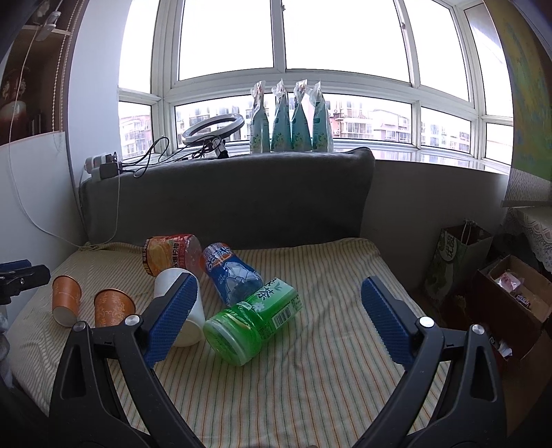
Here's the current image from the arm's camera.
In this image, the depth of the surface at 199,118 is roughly 1111 millimeters.
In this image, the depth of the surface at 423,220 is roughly 485 millimeters.
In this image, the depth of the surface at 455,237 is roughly 428 millimeters.
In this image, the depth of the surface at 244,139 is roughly 1051 millimeters.
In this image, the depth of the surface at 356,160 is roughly 427 millimeters.
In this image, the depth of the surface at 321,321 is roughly 258 millimeters.
